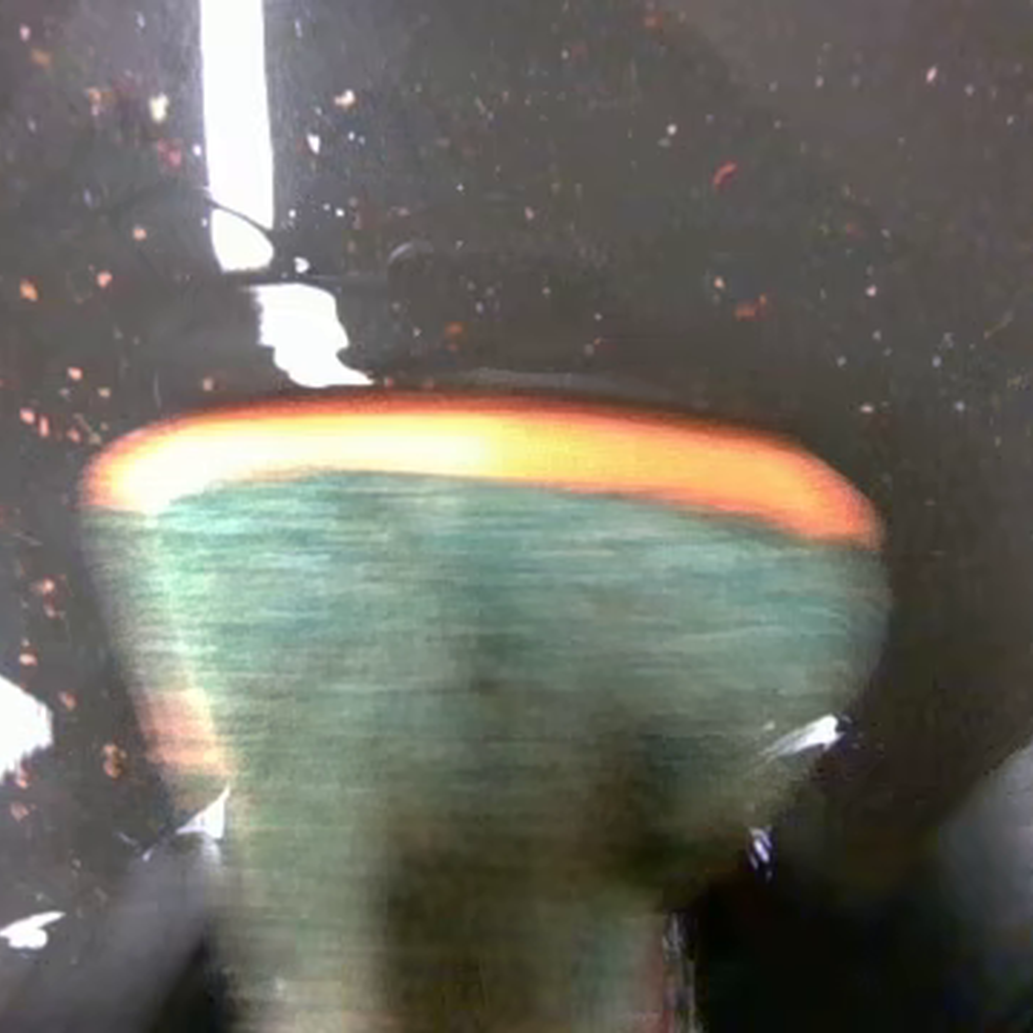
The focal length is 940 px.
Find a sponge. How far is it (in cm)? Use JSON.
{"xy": [489, 612], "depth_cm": 8.1}
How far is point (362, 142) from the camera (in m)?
0.087
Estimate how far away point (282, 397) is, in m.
0.091
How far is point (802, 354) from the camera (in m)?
0.091
